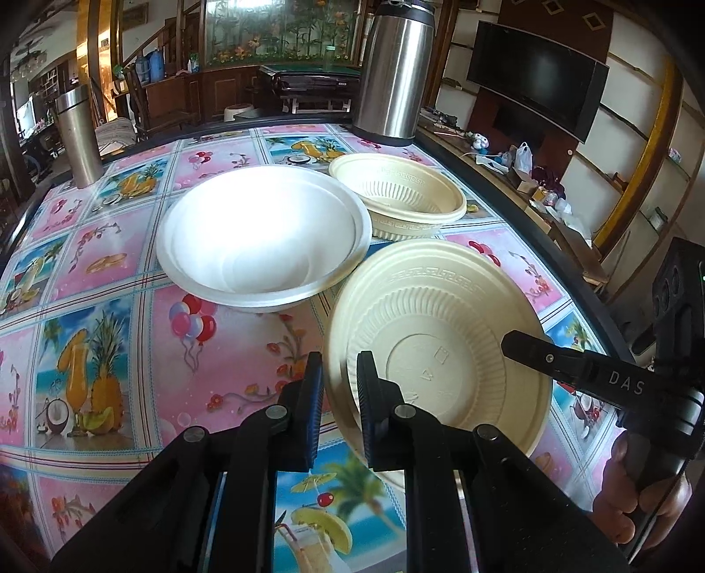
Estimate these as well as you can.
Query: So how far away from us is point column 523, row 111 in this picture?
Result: about 1.432 m
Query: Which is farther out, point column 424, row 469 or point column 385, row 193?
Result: point column 385, row 193
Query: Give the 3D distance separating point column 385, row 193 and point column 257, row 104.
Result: about 2.510 m
